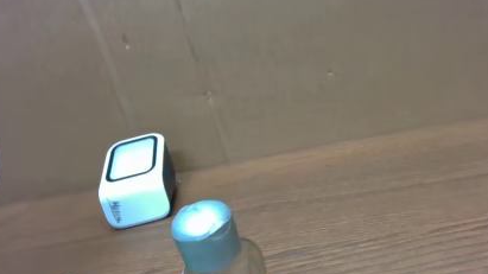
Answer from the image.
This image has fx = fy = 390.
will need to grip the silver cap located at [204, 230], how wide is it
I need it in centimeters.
2.9 centimeters
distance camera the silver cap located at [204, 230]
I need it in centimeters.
18.3 centimeters
